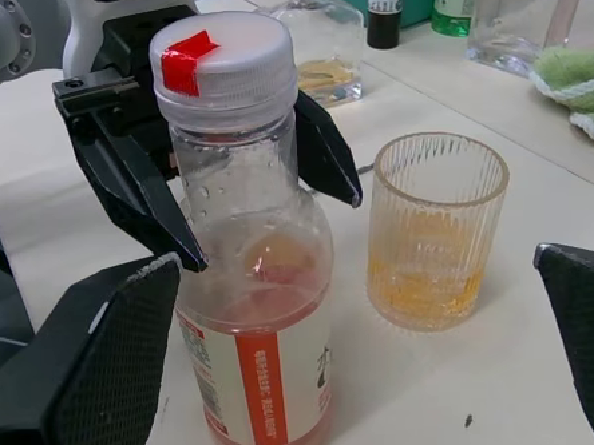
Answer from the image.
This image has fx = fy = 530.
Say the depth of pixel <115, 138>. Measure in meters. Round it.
About 0.17 m.

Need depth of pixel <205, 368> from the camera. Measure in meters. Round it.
About 0.20 m.

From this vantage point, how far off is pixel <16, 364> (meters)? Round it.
About 0.06 m.

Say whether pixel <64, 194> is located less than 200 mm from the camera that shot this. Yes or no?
No.

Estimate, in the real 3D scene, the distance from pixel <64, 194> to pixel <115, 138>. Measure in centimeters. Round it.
About 27 cm.

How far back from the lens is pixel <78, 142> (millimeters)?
About 172 mm.

